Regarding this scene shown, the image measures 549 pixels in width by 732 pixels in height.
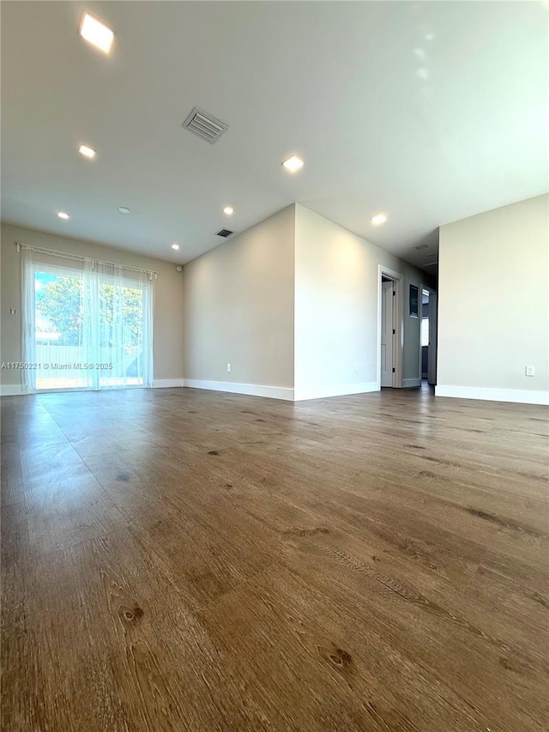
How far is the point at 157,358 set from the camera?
5727 millimetres

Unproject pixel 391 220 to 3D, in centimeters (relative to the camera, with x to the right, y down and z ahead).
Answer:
(164, -203, 405)

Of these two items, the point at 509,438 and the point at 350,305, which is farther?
the point at 350,305

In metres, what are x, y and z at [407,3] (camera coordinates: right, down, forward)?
(0.72, -1.94, 1.55)

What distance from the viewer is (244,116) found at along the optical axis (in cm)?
225

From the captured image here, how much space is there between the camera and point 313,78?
6.36ft

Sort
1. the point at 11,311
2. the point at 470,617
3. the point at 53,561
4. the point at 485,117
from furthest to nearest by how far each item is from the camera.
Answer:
the point at 11,311 > the point at 485,117 > the point at 53,561 > the point at 470,617

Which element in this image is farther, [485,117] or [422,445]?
[485,117]

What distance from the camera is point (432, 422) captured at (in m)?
2.33

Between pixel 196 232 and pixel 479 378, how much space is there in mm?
4591

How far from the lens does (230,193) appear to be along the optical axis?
3346 mm

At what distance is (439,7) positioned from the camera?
1.56m

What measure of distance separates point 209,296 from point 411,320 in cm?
409

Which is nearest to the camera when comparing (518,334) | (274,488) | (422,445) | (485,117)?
(274,488)

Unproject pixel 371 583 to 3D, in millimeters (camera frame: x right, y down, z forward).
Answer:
(207, 463, 613)

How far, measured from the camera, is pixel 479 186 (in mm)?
3221

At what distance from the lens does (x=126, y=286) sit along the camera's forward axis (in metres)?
5.30

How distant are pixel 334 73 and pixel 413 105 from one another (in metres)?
0.68

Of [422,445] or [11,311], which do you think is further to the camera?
[11,311]

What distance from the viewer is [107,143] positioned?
256 centimetres

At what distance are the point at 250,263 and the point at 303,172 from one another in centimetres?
153

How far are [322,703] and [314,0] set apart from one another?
8.73ft

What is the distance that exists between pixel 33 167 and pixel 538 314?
5.79 metres
